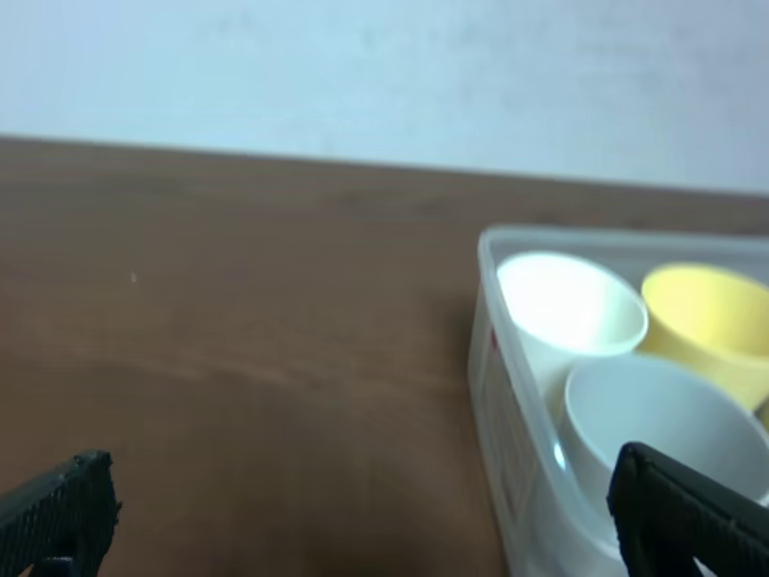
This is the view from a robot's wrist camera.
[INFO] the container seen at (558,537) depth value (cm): 17.5
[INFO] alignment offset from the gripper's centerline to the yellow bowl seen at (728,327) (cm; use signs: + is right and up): 20.5, -7.1
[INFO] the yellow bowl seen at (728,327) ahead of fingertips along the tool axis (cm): 17.4
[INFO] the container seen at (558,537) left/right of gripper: right
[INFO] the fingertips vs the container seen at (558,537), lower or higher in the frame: higher
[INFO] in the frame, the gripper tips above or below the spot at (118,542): above
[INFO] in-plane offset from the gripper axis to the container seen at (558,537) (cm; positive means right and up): 7.0, -8.0
